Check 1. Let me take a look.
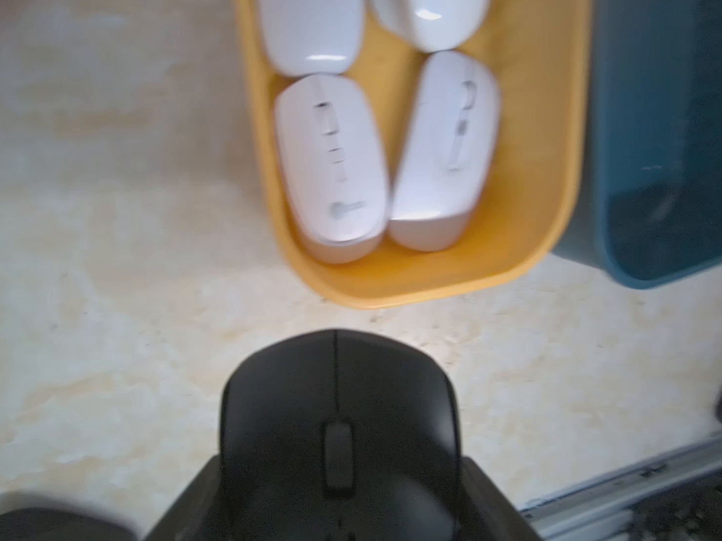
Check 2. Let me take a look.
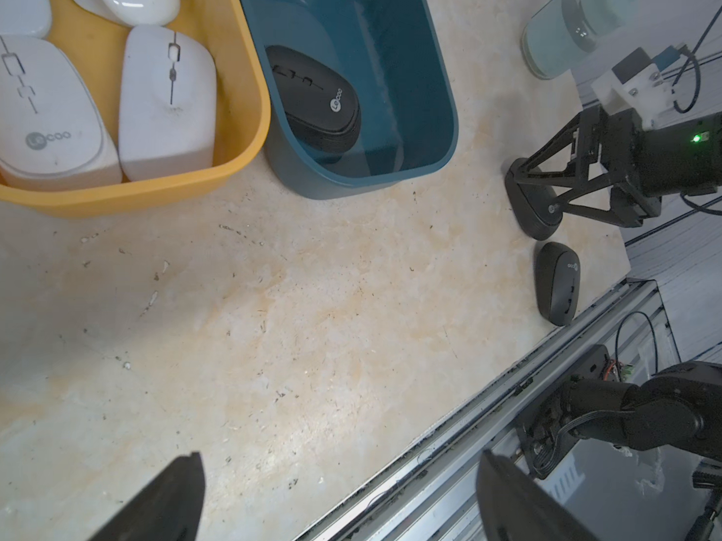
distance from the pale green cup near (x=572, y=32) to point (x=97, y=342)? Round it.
around 0.58 metres
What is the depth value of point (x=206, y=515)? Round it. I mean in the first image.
around 0.07 metres
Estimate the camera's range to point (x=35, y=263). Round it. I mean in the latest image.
around 0.18 metres
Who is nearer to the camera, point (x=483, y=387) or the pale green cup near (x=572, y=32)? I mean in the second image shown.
point (x=483, y=387)
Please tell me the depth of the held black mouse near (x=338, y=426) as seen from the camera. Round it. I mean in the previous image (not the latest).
around 0.07 metres
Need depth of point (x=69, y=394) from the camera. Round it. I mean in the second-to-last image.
around 0.18 metres
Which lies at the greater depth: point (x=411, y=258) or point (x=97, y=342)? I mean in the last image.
point (x=411, y=258)
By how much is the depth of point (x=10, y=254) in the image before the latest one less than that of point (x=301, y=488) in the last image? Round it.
0.09 metres
